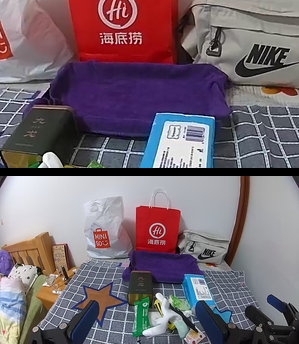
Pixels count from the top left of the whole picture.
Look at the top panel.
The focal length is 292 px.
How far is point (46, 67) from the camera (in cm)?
64.3
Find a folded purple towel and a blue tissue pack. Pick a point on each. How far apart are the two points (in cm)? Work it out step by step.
Folded purple towel: at (139, 98), depth ≈ 57.7 cm
Blue tissue pack: at (179, 159), depth ≈ 35.1 cm
Gap across the image ≈ 9.2 cm
Depth gap = 57.7 - 35.1 = 22.6 cm
Total distance = sqrt(gap across the image^2 + depth gap^2) = sqrt(9.2^2 + 22.6^2) = 24.4 cm
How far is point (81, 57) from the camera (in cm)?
67.9
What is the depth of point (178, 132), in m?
0.393
